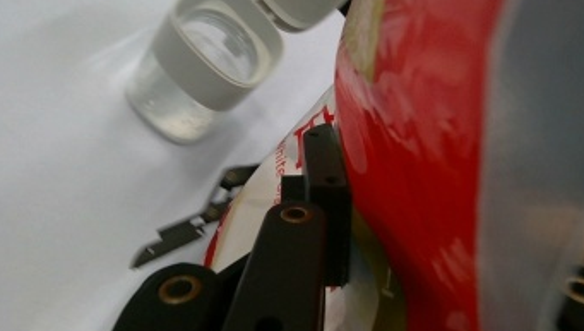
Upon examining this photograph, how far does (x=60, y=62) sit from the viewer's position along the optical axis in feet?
0.892

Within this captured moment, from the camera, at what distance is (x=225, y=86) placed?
0.235 metres

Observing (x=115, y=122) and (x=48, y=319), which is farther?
(x=115, y=122)

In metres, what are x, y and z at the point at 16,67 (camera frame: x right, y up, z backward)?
(-0.189, 0.067, -0.253)

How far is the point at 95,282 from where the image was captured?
9.51 inches

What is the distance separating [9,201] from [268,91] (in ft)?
0.777

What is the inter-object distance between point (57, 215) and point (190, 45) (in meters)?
0.139

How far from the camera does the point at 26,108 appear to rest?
249 mm

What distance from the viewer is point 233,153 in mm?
337

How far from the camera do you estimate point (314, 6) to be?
257 mm

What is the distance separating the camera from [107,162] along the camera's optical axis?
0.269 metres

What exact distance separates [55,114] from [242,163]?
148 millimetres

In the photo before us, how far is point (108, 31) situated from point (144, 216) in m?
0.156

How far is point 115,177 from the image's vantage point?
0.270 metres

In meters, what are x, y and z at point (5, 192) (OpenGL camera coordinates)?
(-0.174, -0.017, -0.228)

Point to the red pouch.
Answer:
[432, 117]

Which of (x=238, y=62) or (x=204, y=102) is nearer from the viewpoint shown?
(x=204, y=102)

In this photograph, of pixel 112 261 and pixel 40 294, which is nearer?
pixel 40 294
